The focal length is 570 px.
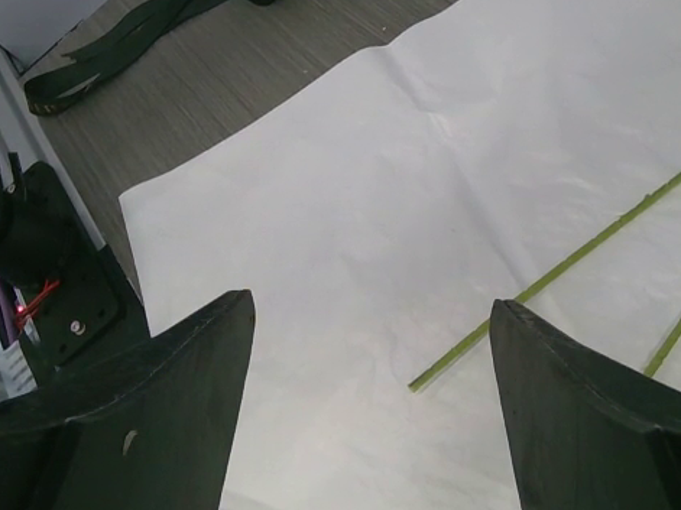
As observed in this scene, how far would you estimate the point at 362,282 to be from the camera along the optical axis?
14.82 inches

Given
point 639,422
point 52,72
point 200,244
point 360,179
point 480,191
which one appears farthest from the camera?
point 52,72

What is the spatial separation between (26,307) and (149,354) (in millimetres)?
427

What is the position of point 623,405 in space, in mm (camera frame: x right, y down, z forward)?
(39, 21, 76)

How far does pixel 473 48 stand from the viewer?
40.8 centimetres

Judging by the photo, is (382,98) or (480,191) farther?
(382,98)

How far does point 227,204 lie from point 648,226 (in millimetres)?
296

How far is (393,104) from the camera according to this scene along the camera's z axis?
16.38 inches

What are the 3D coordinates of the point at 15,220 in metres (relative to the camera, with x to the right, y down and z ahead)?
(-0.237, -0.026, 0.427)

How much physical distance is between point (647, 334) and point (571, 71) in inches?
7.23

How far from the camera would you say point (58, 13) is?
2.152 feet

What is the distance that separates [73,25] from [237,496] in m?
0.574

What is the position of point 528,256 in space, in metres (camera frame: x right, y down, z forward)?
(0.116, 0.001, 0.341)

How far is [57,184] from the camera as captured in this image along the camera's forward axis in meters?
0.521

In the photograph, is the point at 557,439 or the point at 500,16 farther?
the point at 500,16

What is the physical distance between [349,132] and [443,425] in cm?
22.1

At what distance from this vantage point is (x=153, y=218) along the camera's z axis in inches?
18.40

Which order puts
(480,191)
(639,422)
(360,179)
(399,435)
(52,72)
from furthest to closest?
(52,72) > (360,179) > (480,191) > (399,435) > (639,422)

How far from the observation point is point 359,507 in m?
0.329

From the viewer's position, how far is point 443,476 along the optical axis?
31.7 centimetres

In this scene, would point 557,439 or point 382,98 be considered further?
point 382,98

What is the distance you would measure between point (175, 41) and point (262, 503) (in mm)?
415

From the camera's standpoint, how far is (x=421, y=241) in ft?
1.213
